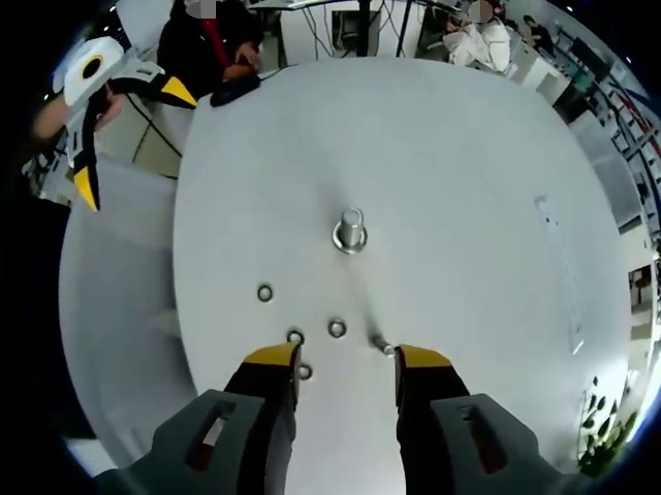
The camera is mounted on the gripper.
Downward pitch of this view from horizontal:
73 deg
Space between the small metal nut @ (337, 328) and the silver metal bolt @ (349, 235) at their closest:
67 millimeters
